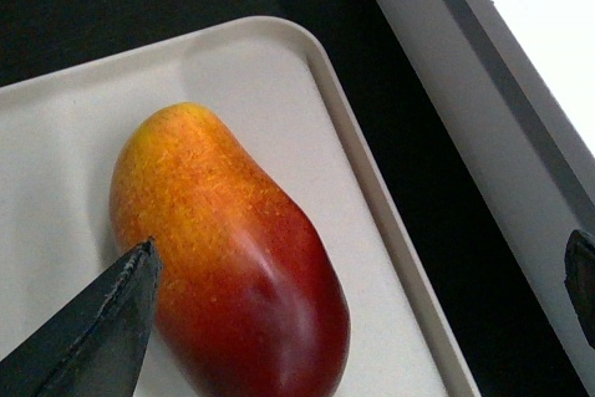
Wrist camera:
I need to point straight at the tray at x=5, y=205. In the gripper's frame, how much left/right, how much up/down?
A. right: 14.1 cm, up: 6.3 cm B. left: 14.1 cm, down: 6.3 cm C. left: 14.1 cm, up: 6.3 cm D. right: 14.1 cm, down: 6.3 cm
B.
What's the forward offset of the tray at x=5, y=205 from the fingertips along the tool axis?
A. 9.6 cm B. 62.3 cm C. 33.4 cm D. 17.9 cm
A.
